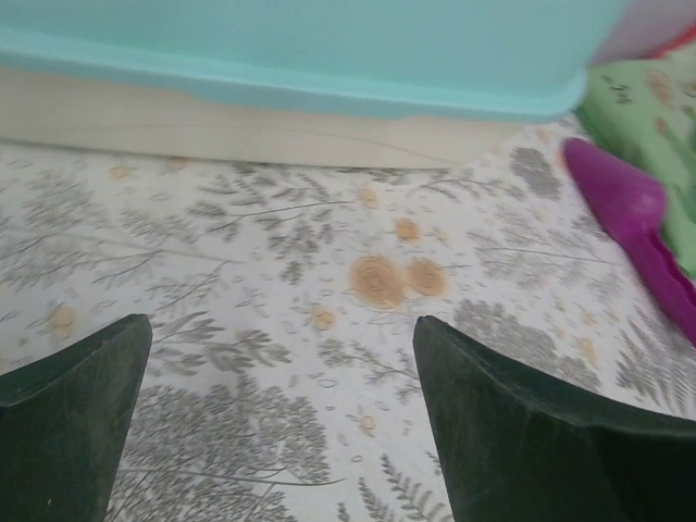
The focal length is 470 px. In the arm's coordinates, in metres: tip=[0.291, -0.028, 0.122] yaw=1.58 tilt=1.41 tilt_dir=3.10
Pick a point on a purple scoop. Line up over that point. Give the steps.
Purple scoop: pixel (624, 195)
Spot straight below the gripper: (216, 406)
Error right in the image ≈ 0.344 m
Error up in the image ≈ 0.204 m
Image right, in the arm's axes = (cos(yaw), sin(yaw)) = (cos(1.58), sin(1.58)) = (-0.009, 1.000)
Image up, in the arm's axes = (-sin(yaw), cos(yaw)) = (-1.000, -0.009)
Move = error right × image right + error up × image up = 0.344 × (-0.009, 1.000) + 0.204 × (-1.000, -0.009) = (-0.207, 0.342) m
Goal = tip + move = (0.291, -0.028) + (-0.207, 0.342) = (0.084, 0.314) m
Length of the move = √((-0.207)² + 0.342²) = 0.400 m
Lined up before the move (within 0.02 m)? 0.400 ≥ 0.02, so no
